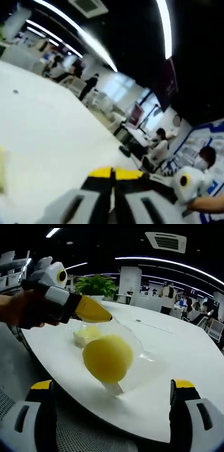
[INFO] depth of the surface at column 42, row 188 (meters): 0.12
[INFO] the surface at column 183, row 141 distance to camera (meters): 3.14
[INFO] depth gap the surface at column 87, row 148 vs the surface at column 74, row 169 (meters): 0.15
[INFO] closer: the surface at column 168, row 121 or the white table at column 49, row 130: white table at column 49, row 130
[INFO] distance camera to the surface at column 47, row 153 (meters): 0.21
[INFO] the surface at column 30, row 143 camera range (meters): 0.20
